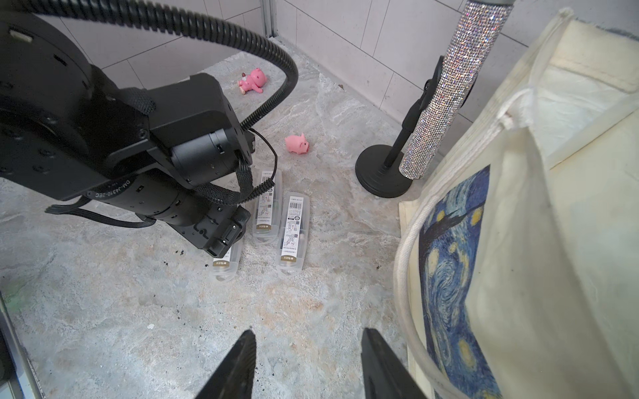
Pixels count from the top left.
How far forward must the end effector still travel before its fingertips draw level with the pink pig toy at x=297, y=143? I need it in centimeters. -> 40.2 cm more.
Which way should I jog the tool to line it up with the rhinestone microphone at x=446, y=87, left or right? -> Looks like right.
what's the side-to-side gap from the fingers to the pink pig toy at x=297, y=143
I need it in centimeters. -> Probably 3.0 cm left.
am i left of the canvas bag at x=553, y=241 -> Yep.
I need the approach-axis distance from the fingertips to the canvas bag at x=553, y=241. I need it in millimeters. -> Close to 27 mm.
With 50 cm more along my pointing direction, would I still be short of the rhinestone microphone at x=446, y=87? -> Nope.
